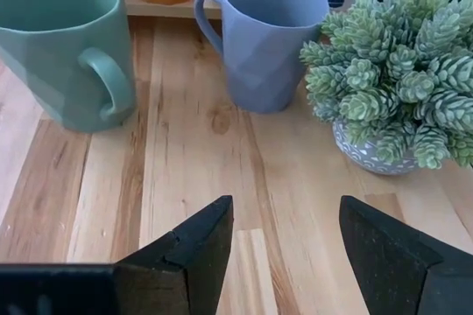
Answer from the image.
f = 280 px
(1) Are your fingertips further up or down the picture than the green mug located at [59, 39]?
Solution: down
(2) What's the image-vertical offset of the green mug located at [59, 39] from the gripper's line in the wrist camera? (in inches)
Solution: 2.6 inches up
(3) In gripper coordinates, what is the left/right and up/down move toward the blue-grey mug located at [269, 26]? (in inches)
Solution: 0.3 inches to the left, 3.0 inches up
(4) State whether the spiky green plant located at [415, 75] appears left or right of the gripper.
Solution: right
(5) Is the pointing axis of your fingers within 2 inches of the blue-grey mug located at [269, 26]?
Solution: no
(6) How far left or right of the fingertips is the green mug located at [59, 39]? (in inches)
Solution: 5.3 inches to the left
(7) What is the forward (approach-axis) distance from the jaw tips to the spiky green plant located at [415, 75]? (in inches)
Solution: 3.0 inches
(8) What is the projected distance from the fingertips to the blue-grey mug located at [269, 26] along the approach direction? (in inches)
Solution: 5.1 inches
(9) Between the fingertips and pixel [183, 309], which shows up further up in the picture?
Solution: the fingertips
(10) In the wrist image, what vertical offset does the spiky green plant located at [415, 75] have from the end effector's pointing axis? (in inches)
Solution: 1.8 inches up
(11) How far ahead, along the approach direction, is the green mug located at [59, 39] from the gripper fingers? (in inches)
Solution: 3.4 inches
